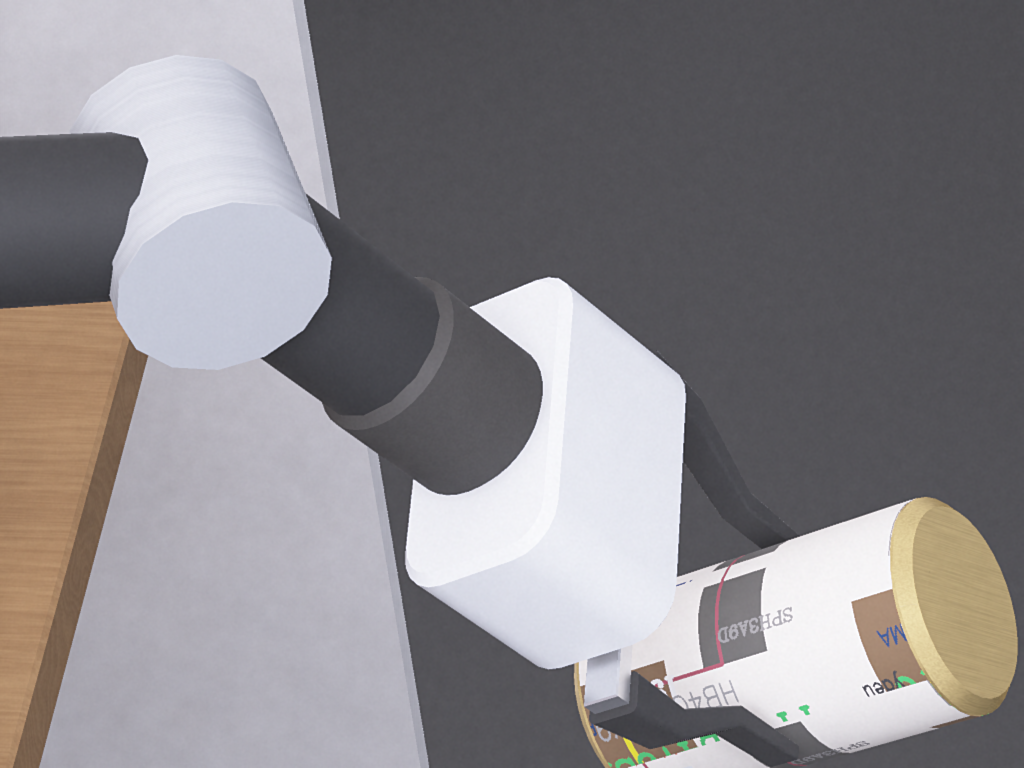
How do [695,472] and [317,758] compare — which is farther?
[317,758]

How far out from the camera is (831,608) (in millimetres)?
897

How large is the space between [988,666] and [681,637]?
0.09 metres

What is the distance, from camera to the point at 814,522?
2.33 m

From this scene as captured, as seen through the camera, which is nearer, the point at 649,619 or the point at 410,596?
the point at 649,619

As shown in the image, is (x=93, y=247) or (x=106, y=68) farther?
(x=106, y=68)

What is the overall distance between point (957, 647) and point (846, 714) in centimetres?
3.8

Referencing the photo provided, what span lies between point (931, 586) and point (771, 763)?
0.242ft

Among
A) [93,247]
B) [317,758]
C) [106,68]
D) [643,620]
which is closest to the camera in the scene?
[93,247]

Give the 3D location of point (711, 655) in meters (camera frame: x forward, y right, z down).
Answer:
(0.920, 0.059, 0.080)

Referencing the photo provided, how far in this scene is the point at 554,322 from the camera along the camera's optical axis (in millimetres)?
850

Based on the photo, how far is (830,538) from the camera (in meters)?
0.91

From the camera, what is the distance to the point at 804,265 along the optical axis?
2525mm

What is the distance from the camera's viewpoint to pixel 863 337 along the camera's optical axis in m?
2.46

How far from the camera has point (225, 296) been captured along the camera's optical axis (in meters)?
0.76

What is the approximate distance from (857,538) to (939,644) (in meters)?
0.04

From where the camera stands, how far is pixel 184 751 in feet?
6.18

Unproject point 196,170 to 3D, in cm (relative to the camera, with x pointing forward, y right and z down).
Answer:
(74.8, -7.6, -5.1)

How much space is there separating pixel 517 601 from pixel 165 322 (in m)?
0.14

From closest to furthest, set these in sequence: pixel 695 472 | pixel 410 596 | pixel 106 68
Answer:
pixel 695 472 → pixel 106 68 → pixel 410 596

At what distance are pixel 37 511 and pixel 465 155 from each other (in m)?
1.53

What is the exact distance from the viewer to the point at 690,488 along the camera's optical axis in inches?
93.23

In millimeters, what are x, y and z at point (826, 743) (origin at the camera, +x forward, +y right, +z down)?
(917, 93, 106)
